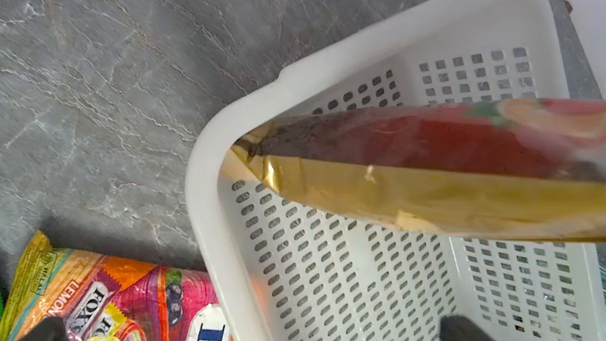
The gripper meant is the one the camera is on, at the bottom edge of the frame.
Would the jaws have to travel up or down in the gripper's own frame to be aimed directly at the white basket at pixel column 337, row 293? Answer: Down.
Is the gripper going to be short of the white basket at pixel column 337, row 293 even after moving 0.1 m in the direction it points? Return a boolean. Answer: True
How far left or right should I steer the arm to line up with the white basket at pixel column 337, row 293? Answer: Right by 7.6 cm.
